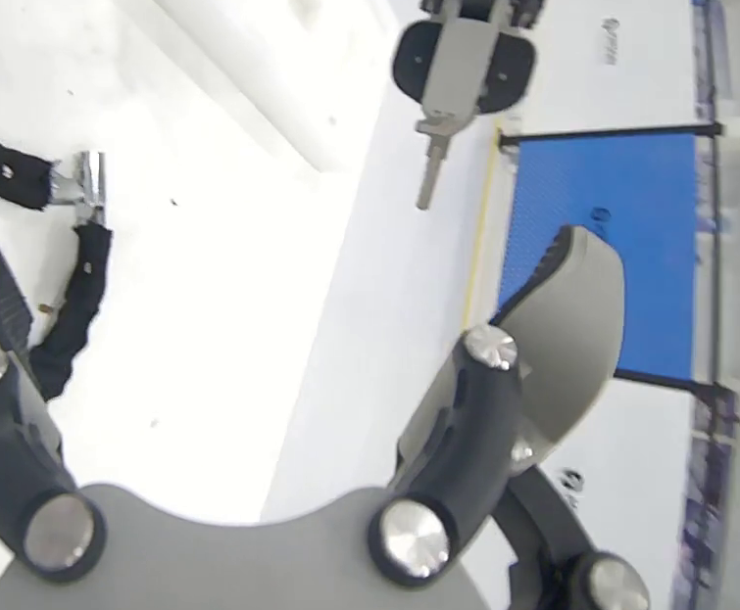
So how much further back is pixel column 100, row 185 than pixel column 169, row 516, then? roughly 7.9 inches
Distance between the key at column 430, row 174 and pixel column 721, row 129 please roughly 138.3 inches
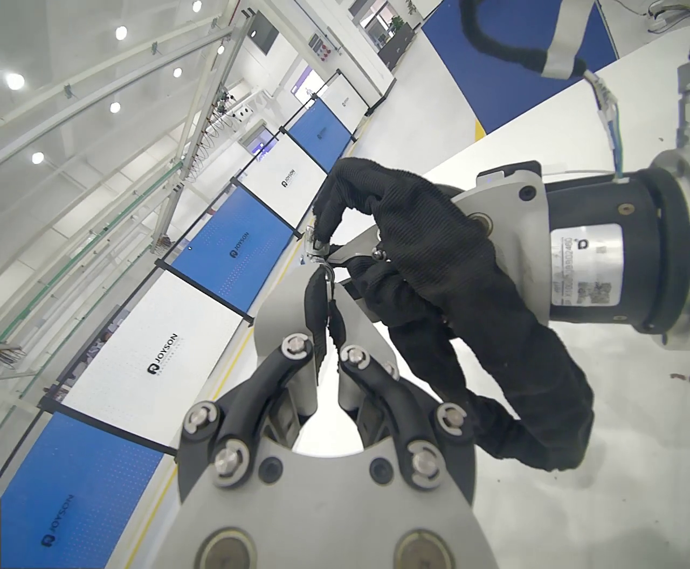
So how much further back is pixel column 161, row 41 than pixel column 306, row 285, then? roughly 140.0 inches
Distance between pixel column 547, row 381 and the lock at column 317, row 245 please roughly 5.3 inches
